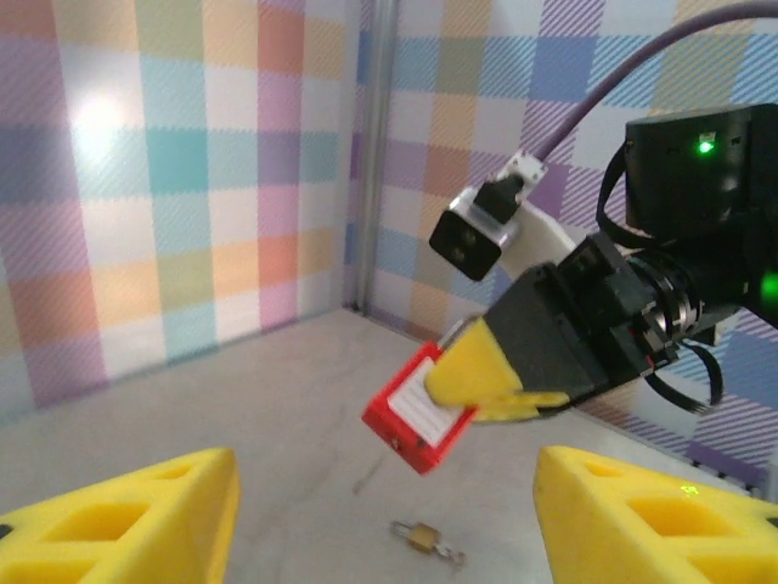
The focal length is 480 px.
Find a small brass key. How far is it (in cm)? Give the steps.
Location: (426, 535)
Edges: (391, 522), (463, 557)
Apparent size = sqrt((463 - 391)**2 + (557 - 522)**2) = 80 px
True size ~ 7.7 cm
Depth = focal length * true size / apparent size = 480 * 7.7 / 80 = 46.2 cm
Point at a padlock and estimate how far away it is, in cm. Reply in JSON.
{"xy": [413, 421], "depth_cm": 20.2}
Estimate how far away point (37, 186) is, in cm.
54.8
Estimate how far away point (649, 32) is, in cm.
61.3
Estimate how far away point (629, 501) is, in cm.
6.9
